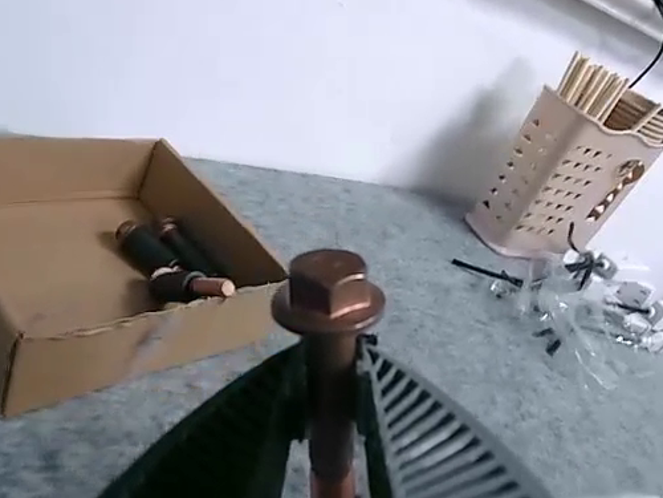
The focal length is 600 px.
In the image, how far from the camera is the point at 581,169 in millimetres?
587

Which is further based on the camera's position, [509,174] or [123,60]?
[509,174]

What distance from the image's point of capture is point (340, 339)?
11.7 cm

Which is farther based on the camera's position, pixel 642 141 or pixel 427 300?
pixel 642 141

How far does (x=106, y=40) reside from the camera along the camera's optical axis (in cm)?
43.5

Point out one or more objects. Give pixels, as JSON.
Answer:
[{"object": "bolt", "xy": [328, 298]}]

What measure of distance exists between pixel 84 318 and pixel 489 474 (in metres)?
0.273

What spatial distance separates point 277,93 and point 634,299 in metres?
0.417

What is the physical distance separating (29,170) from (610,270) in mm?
521

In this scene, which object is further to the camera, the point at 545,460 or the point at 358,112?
the point at 358,112

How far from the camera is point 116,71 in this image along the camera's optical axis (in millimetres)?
450

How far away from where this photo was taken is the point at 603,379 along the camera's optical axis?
48.8 centimetres

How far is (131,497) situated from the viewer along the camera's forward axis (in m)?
0.089

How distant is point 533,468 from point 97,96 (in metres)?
0.399

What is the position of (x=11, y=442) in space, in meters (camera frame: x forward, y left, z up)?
(0.247, 0.131, -0.079)

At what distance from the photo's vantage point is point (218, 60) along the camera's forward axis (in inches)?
18.88

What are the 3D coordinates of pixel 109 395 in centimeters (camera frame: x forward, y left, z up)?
(28.5, 10.5, -6.9)

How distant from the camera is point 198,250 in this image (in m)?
0.379
